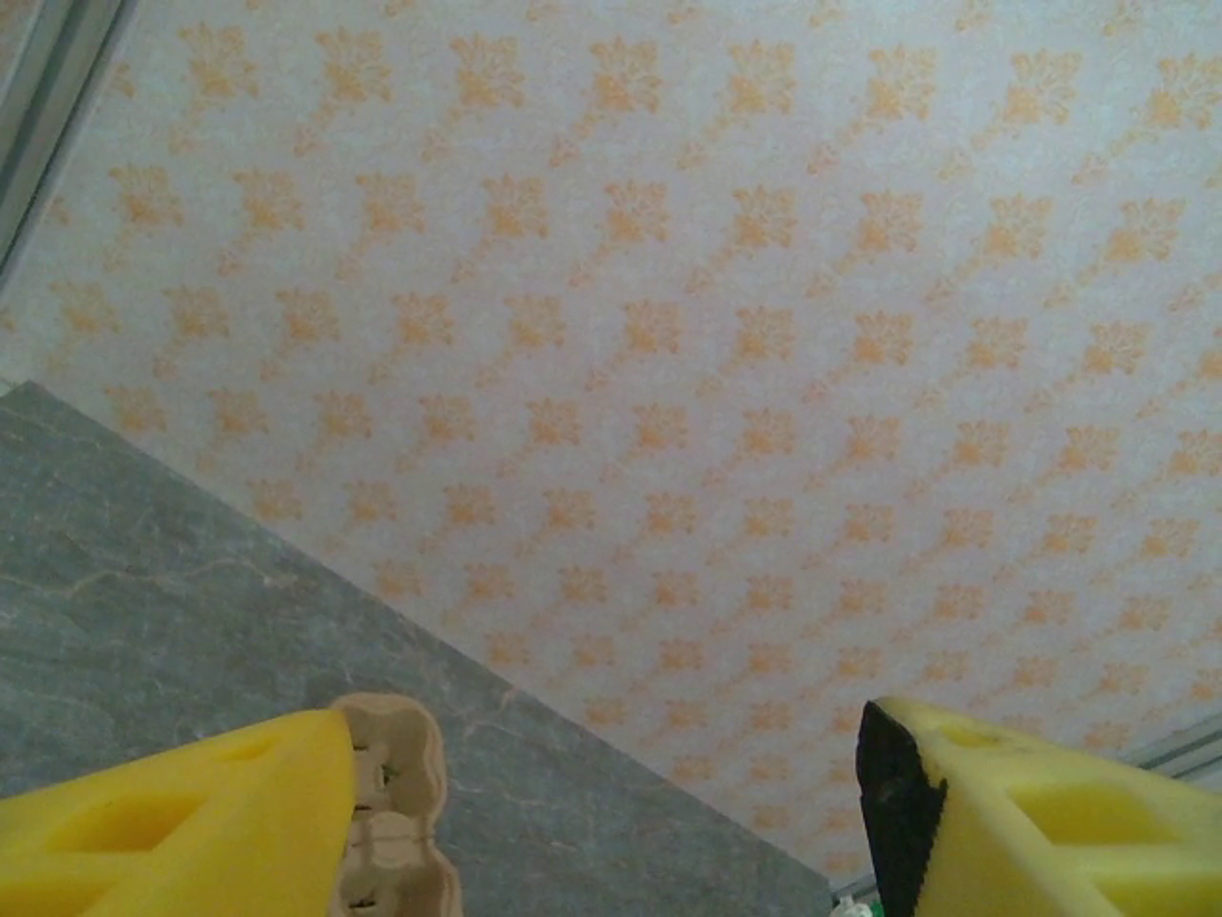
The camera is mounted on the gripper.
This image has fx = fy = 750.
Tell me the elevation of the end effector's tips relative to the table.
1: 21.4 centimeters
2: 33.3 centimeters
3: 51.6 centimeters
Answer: 3
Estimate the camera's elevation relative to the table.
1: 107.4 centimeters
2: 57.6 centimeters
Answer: 2
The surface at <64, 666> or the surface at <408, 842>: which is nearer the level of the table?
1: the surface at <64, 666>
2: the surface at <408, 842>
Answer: 1
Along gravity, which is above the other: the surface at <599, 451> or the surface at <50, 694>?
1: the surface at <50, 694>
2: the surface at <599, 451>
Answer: 2
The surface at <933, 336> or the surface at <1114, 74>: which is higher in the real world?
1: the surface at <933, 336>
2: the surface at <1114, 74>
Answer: 2
